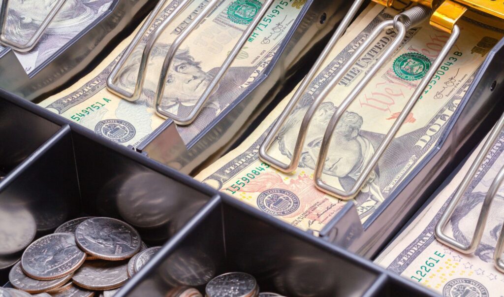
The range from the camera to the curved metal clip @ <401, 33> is 41.9 cm.
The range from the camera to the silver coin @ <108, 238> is 38.7 cm.
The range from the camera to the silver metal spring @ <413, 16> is 42.9 cm.
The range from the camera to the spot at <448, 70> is 44.6 cm.
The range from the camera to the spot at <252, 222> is 36.2 cm.
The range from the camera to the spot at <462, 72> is 44.4 cm.
